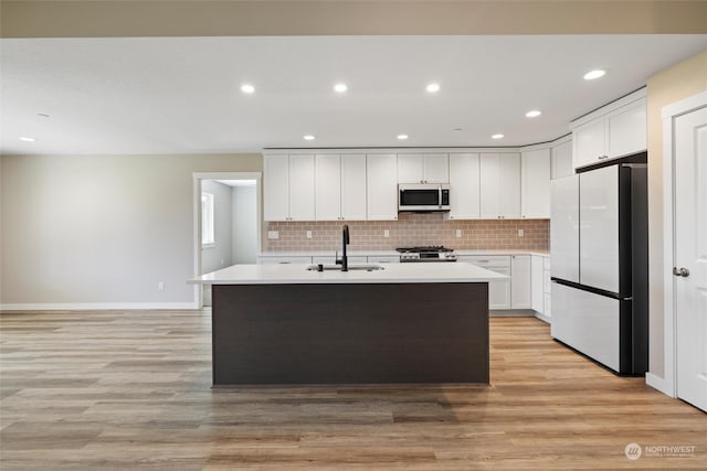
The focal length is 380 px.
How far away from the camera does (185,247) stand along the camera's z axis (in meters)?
5.91

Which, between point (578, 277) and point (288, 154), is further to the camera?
point (288, 154)

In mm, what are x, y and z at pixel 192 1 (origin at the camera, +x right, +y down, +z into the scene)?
(-986, -1437, 2346)

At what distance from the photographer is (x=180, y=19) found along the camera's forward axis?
235 cm

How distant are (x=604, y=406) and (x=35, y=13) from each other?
449 centimetres

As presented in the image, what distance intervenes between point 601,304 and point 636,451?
1515 mm

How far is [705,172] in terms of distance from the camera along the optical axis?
8.19 feet

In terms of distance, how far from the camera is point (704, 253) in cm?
250

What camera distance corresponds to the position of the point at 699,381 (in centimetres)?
254

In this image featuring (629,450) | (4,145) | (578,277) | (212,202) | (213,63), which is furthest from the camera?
(212,202)

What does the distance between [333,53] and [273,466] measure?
2493 millimetres

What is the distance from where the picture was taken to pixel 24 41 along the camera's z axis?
239 centimetres

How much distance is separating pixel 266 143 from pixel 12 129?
2.88m

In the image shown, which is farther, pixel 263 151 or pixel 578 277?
pixel 263 151

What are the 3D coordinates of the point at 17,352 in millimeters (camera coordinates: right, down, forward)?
(-3412, 1188, 3879)

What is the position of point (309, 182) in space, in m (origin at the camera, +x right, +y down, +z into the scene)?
(-0.63, -0.76, 5.50)

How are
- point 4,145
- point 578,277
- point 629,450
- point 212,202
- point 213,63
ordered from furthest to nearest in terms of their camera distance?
1. point 212,202
2. point 4,145
3. point 578,277
4. point 213,63
5. point 629,450

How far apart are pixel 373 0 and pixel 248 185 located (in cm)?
767

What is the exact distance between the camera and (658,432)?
89.1 inches

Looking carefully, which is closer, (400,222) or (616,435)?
(616,435)

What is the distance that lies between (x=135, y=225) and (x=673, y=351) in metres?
6.58

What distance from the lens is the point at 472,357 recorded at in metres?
2.99

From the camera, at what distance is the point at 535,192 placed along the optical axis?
5340 millimetres
